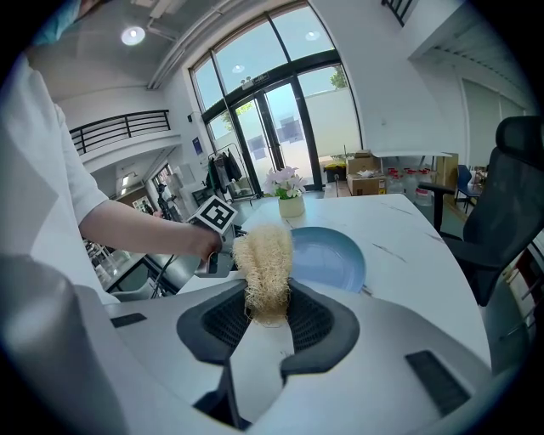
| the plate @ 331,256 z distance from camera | 29 cm |
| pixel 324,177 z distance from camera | 252 cm |
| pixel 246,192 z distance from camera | 360 cm |
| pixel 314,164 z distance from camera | 247 cm |
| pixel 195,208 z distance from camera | 371 cm |
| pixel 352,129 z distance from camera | 187 cm |
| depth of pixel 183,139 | 314 cm |
